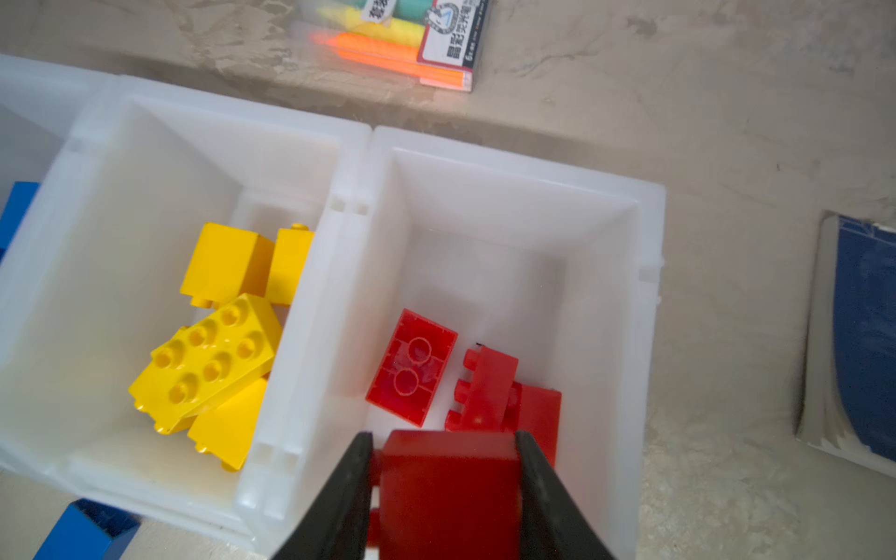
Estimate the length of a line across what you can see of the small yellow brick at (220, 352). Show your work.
Physical size ≈ 8.6 cm
Edges: (138, 410), (274, 315)
Size in pixels = √((274 - 138)² + (410 - 315)²) = 166 px
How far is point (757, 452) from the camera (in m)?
0.174
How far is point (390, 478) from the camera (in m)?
0.075
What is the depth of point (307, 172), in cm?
16.7
